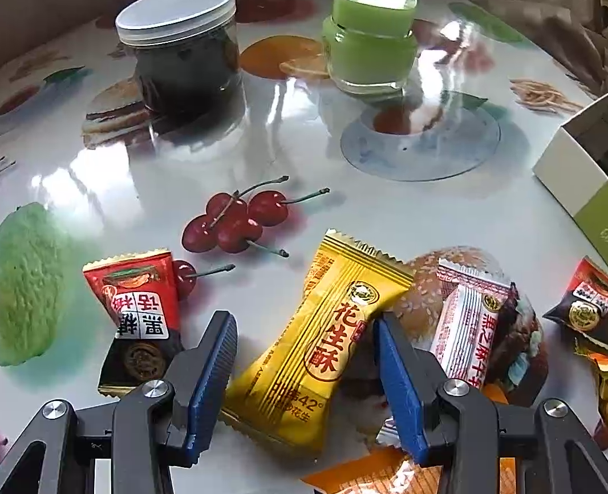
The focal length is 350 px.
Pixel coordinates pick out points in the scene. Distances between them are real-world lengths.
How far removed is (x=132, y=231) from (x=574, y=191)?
226 millimetres

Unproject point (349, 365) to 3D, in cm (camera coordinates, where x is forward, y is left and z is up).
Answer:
(12.1, -1.7, -4.3)

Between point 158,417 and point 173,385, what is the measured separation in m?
0.011

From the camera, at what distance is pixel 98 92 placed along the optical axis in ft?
0.666

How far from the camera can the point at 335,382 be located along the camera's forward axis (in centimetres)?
10.2

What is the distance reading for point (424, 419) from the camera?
0.228ft

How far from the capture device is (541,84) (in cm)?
22.3

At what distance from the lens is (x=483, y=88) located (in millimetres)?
212

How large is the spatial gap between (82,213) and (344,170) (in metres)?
0.135

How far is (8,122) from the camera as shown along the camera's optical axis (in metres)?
0.193

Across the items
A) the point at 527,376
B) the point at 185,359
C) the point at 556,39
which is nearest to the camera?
the point at 185,359

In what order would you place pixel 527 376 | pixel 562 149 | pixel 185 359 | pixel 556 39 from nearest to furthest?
pixel 185 359, pixel 527 376, pixel 562 149, pixel 556 39

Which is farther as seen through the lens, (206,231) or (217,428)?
(206,231)

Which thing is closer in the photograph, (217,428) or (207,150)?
(217,428)

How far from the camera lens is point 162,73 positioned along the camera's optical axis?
166 millimetres

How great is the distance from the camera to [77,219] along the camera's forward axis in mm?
150

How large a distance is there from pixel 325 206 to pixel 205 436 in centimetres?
10.9

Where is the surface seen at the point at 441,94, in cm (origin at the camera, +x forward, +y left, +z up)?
(20.2, -9.1, 9.9)

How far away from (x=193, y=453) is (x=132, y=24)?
192 mm

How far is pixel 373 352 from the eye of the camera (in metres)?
0.121

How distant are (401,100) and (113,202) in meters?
0.175

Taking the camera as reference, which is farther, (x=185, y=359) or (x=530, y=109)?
(x=530, y=109)

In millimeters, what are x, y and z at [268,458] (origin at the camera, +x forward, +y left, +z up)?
(105, 12, -73)
